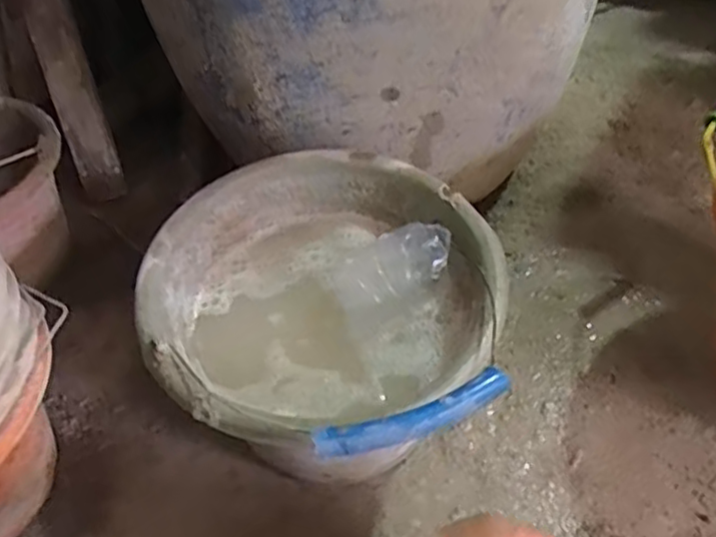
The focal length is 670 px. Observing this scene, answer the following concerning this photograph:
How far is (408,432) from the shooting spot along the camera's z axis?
392 millimetres

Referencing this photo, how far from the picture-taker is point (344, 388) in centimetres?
52.4

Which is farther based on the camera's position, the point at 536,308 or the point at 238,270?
the point at 536,308

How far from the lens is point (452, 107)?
613 mm

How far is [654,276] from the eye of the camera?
0.737 metres

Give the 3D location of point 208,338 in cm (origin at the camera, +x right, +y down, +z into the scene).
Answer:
(-12.6, 5.9, 56.8)

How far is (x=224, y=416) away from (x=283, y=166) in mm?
262

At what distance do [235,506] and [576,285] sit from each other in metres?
0.426

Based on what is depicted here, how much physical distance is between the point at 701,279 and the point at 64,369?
69.2 centimetres

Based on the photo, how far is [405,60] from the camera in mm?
559

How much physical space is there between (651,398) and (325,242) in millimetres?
348

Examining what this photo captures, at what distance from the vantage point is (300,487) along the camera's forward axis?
2.049 ft

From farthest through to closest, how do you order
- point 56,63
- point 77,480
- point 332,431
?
point 56,63
point 77,480
point 332,431

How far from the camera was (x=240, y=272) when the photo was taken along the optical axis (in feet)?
1.999

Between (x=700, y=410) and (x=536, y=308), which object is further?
(x=536, y=308)

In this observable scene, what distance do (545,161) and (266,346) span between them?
492 mm

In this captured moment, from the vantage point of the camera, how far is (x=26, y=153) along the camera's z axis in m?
0.682

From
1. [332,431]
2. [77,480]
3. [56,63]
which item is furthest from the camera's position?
[56,63]

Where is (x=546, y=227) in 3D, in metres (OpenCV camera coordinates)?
(0.224, -0.048, 0.797)

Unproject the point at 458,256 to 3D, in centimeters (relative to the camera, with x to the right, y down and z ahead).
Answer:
(8.2, -0.9, 54.7)

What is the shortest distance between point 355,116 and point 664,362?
0.390 m

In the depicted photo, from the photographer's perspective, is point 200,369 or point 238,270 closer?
point 200,369

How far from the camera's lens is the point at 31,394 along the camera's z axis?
497mm
